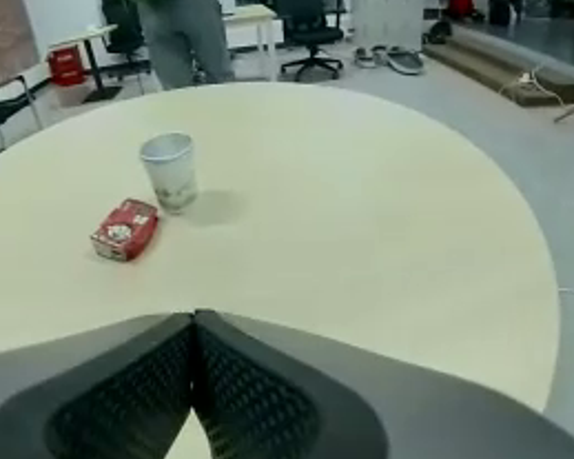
> Looking at this photo, would you say point 462,213 is nearer to the camera than point 422,67?
A: Yes
B: No
A: Yes
> How do point 468,92 and point 459,258 compare, which is closer to the camera?
A: point 459,258
B: point 468,92
A: point 459,258
> What's the distance to point 236,245 from the camera position?
A: 1672 millimetres
B: 643 millimetres
C: 1037 millimetres
D: 399 millimetres
D: 399 millimetres
> depth of point 7,34
A: 2045 millimetres
B: 2933 millimetres
B: 2933 millimetres
> Distance of point 240,136 from the lens?
A: 936 millimetres
B: 401 millimetres
C: 613 millimetres
C: 613 millimetres
